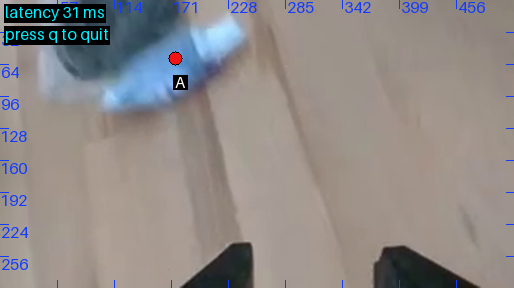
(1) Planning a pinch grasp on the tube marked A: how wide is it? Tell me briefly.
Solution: Around 32 mm, I'd say.
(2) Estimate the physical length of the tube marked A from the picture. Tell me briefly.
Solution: around 90 mm
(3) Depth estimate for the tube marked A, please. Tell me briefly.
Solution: About 322 mm from the camera.
